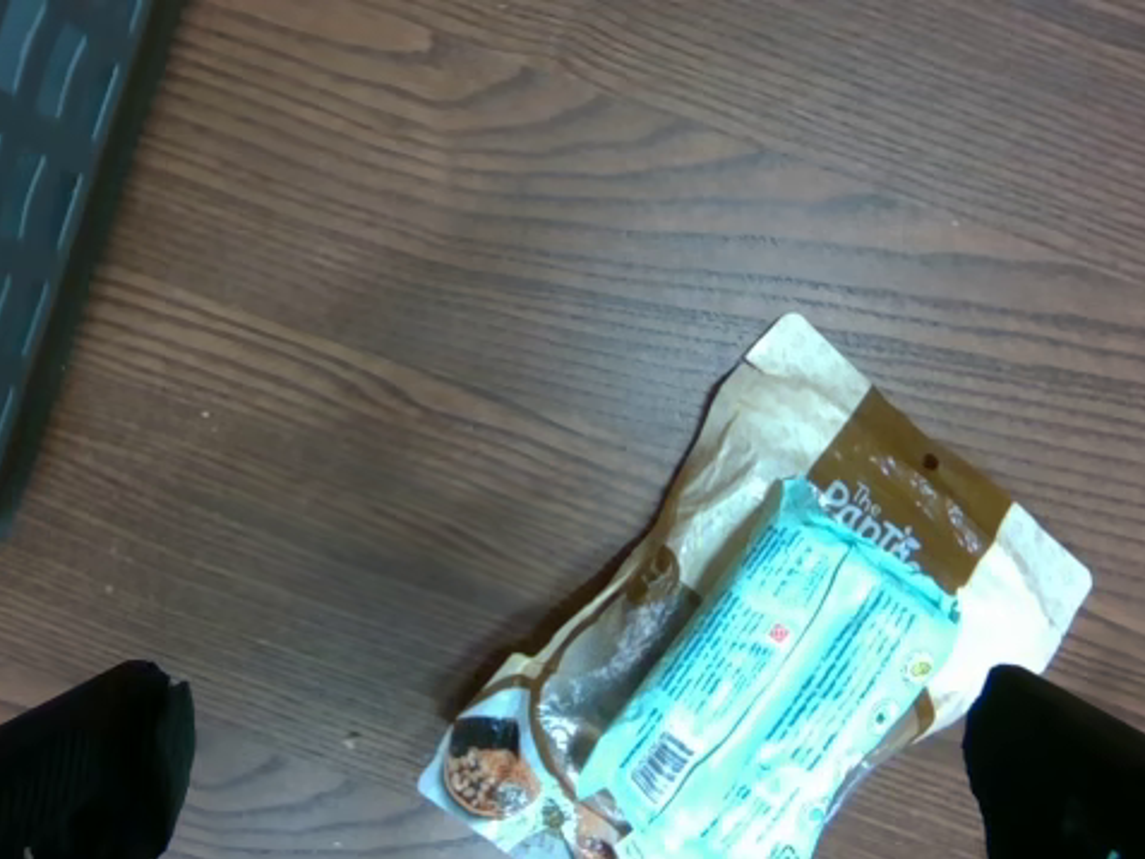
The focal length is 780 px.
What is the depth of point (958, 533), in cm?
28.3
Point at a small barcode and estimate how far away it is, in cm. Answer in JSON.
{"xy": [670, 757], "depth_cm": 25.5}
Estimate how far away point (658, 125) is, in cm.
29.4
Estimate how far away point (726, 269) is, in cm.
29.7
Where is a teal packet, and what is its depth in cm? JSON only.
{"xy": [793, 673], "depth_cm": 25.2}
